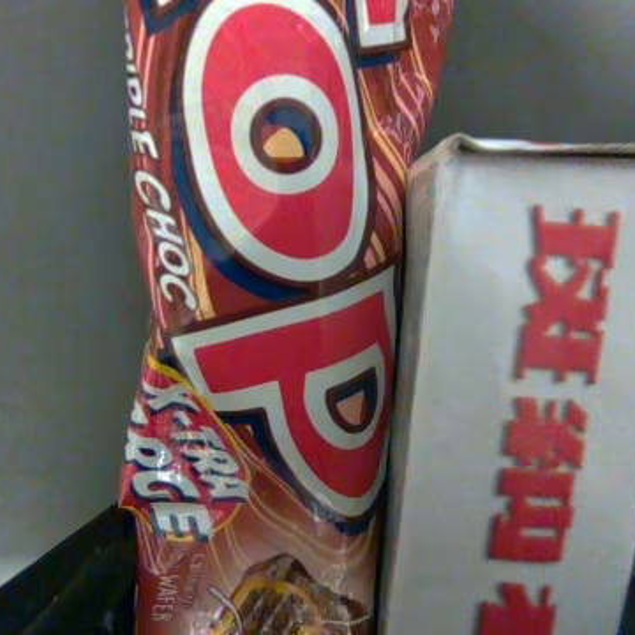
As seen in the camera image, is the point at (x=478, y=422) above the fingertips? yes
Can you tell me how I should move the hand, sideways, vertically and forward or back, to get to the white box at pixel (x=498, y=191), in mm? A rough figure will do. 17 millimetres right / 59 millimetres up / 17 millimetres back
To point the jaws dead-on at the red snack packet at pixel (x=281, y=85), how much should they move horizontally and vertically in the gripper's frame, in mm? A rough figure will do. 4 millimetres left / 68 millimetres up
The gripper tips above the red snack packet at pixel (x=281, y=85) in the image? no
